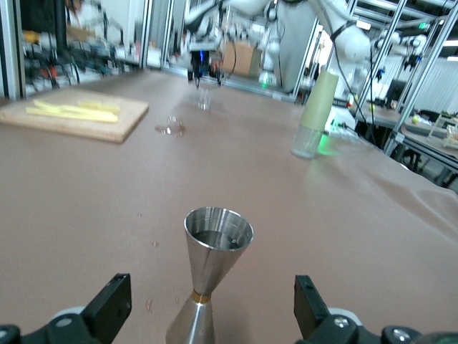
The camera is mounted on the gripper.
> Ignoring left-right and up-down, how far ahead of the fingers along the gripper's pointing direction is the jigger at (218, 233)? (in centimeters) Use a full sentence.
The remaining forward travel before the fingers are even with the jigger at (218, 233) is 3.6 centimeters.
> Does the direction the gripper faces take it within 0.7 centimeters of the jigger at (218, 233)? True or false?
False.
